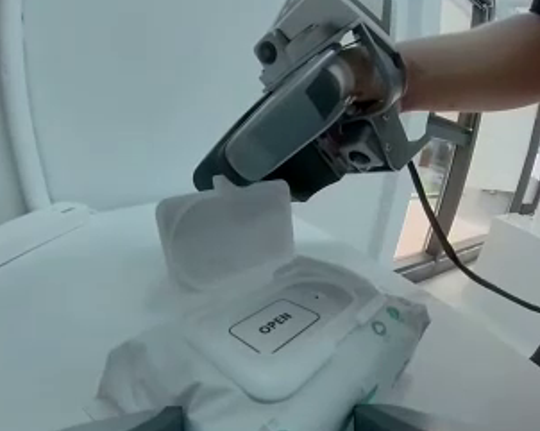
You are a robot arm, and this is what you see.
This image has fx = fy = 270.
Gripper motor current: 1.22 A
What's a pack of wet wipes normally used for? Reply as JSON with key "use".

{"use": "cleaning hands or surfaces"}

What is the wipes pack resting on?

A white table

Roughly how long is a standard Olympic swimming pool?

An Olympic swimming pool is 50 metres long.

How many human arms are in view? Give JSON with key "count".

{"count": 1}

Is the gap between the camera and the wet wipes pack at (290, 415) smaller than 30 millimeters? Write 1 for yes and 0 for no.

0

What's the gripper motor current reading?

The gripper motor current reads 1.22 A.

